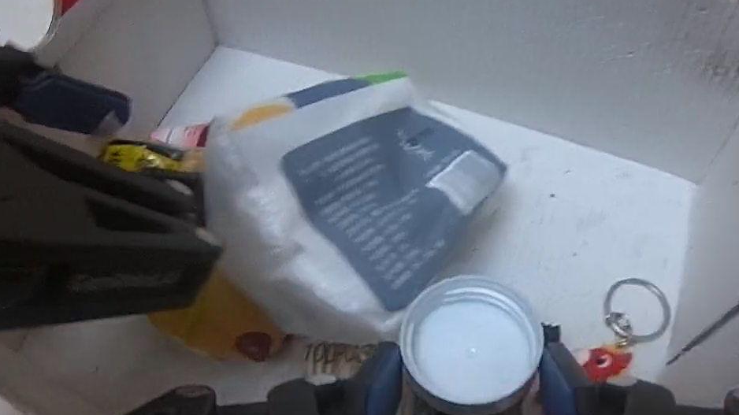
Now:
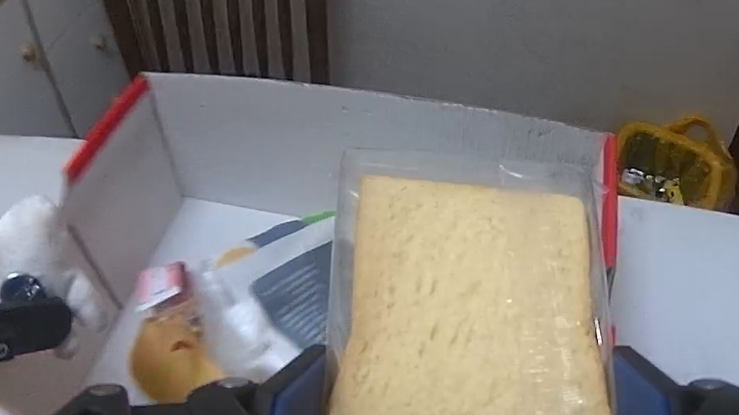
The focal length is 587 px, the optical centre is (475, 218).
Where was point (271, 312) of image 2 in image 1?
[308, 200]
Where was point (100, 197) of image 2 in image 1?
[101, 32]
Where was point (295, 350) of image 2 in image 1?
[337, 260]
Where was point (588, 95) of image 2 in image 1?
hidden
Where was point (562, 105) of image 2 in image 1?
hidden
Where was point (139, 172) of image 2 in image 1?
[160, 6]
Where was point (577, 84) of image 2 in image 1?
out of view
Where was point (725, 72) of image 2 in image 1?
out of view
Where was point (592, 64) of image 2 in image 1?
out of view
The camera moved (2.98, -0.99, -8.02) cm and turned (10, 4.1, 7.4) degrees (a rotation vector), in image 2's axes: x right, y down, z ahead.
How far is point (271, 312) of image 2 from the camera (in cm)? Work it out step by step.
In image 1: (308, 200)
Lens distortion: too large to triangulate
Depth: about 24.8 cm
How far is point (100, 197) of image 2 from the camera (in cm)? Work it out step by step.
In image 1: (101, 32)
Lens distortion: too large to triangulate
Depth: about 28.6 cm
